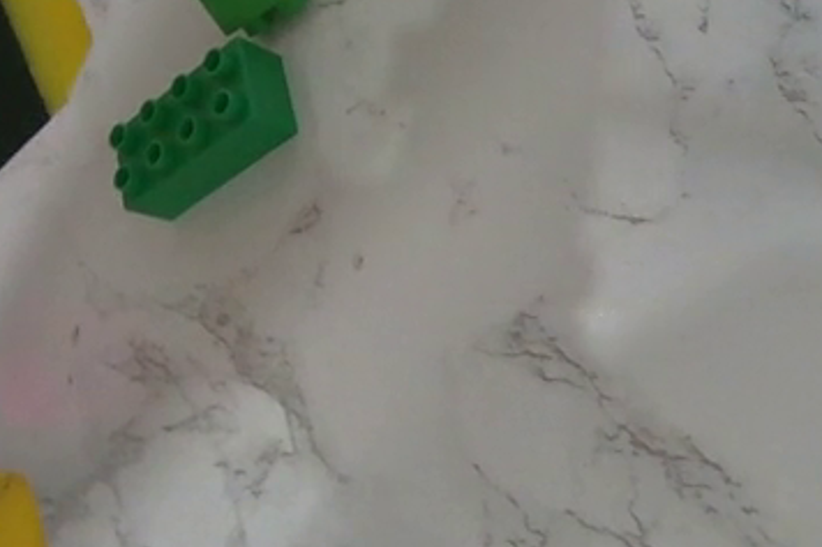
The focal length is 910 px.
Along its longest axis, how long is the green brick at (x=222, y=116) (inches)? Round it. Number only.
3
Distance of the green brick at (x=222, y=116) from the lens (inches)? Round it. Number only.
11
